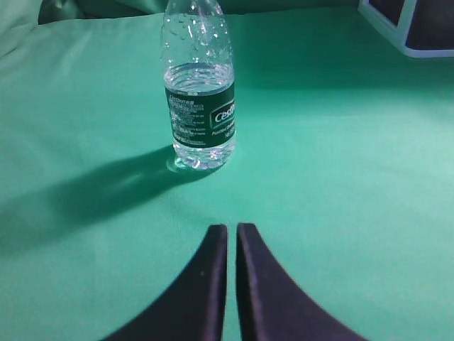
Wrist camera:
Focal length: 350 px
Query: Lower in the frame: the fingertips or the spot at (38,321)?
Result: The spot at (38,321).
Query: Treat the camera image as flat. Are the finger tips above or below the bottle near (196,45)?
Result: Below.
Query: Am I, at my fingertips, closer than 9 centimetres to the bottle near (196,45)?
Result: No.
